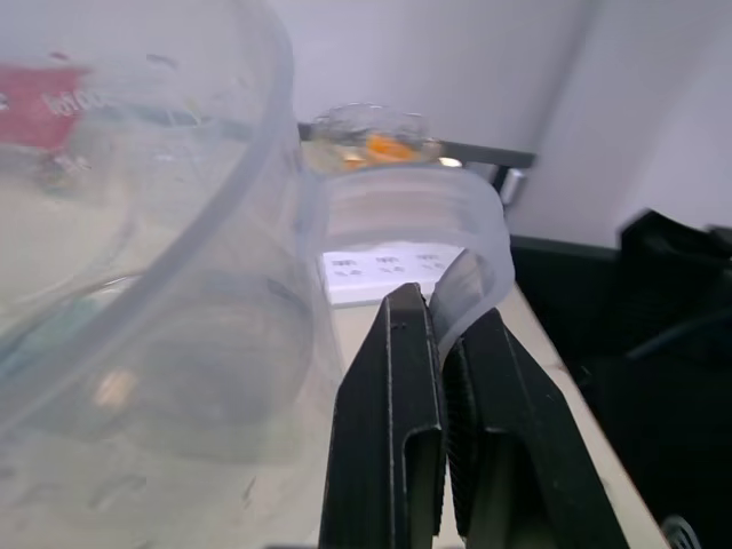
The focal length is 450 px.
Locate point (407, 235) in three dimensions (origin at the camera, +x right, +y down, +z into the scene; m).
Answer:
(0.009, -0.007, 0.082)

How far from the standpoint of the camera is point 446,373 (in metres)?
0.070

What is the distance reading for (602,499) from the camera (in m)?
0.056

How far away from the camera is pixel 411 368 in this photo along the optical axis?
0.065 m

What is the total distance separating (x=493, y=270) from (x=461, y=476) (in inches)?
1.30

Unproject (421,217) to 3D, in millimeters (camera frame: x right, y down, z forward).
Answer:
(11, -10, 81)

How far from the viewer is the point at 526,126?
0.843 m

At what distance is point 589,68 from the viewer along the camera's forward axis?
76.8 centimetres

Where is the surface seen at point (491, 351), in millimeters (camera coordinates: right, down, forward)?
(20, 12, 68)

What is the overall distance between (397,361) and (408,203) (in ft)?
0.098

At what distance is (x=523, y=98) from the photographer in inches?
32.23

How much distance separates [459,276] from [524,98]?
2.795 feet

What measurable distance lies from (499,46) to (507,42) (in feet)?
0.049

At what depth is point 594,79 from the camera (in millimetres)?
767

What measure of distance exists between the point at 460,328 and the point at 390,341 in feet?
0.037

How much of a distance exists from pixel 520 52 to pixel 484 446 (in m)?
0.874

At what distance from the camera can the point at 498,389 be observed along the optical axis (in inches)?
2.47

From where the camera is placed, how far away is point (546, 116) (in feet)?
2.748
